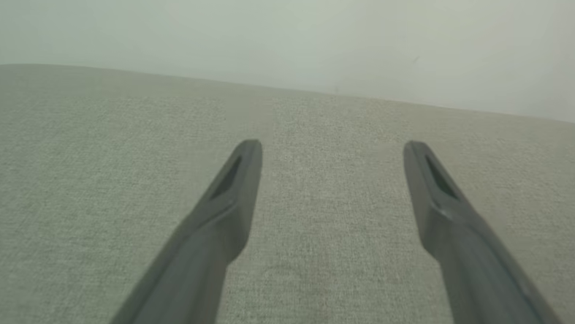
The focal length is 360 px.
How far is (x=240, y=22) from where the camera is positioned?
0.524 meters

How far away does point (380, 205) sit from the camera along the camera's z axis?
0.244 metres

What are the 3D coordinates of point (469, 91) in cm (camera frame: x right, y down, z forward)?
(32.2, -12.5, 59.2)

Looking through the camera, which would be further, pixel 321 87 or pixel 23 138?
pixel 321 87

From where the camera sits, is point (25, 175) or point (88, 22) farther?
point (88, 22)

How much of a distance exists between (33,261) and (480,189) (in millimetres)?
295

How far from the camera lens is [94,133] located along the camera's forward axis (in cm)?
28.4

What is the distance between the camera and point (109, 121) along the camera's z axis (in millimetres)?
300

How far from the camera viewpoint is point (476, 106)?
61.0 cm

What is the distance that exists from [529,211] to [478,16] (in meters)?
0.394

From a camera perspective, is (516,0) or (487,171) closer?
(487,171)

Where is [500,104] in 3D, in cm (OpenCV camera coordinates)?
(39.1, -10.4, 60.7)

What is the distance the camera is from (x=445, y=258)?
76mm

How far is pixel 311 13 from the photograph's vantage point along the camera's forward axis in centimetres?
51.7

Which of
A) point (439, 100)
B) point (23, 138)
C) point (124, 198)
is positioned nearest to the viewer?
point (124, 198)

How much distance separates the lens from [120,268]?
0.193m

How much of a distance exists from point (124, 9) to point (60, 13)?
9.2 cm

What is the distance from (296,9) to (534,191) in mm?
395

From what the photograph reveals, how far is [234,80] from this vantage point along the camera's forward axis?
577 millimetres

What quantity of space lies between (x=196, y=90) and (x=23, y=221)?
197 millimetres

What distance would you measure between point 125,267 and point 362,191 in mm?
153

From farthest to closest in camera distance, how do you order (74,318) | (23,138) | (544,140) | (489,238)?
(544,140), (23,138), (74,318), (489,238)

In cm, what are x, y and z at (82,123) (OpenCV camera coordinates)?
(-16.3, -3.1, 29.6)
